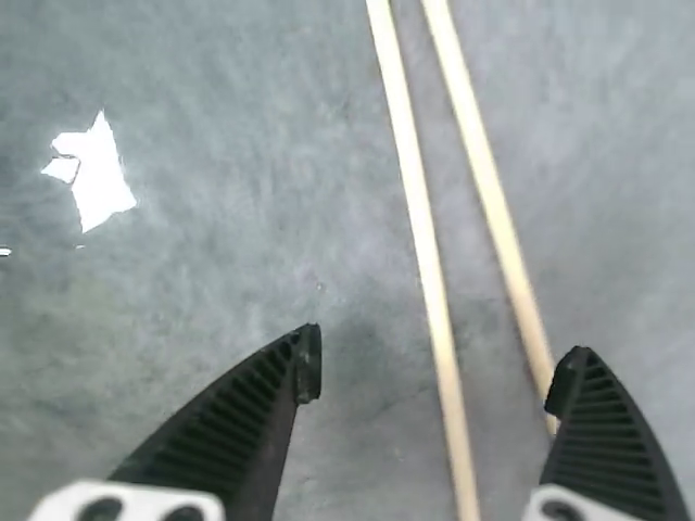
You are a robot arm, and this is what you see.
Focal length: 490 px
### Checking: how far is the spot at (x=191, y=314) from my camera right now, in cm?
13.3cm, roughly.

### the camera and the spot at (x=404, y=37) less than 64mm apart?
Nope

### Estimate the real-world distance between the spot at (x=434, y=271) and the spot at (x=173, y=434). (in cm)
That's roughly 7.9cm.

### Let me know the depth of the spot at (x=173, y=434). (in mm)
I'd estimate 86mm.

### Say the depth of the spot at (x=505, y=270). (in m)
The camera is 0.140m from the spot at (x=505, y=270).

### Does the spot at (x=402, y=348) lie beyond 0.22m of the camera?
Nope

